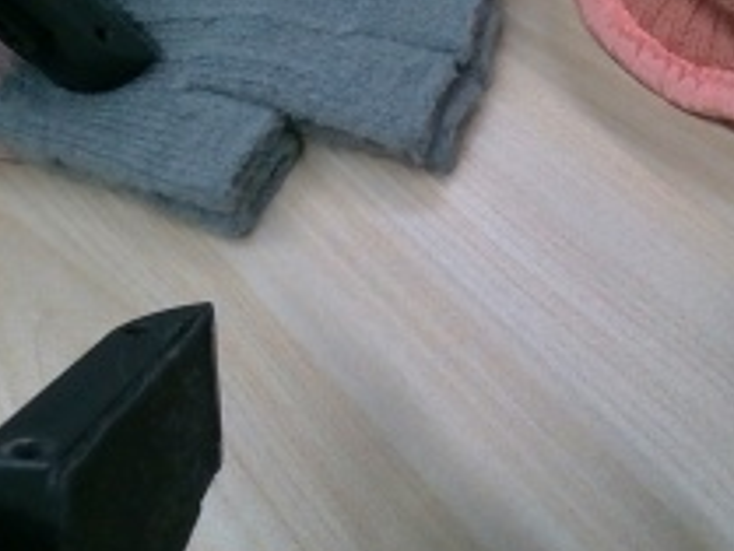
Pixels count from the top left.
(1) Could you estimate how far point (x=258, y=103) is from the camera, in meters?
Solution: 0.173 meters
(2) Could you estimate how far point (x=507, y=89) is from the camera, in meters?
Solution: 0.177 meters
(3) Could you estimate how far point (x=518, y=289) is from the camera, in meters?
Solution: 0.151 meters
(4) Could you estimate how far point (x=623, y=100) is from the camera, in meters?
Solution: 0.169 meters
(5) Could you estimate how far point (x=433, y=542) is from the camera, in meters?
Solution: 0.130 meters
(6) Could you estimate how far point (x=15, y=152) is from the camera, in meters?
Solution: 0.191 meters
